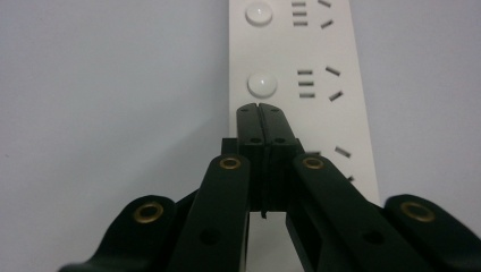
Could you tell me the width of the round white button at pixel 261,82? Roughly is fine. roughly 14 millimetres
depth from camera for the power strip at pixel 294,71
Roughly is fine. roughly 127 millimetres
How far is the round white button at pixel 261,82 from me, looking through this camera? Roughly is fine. roughly 124 millimetres
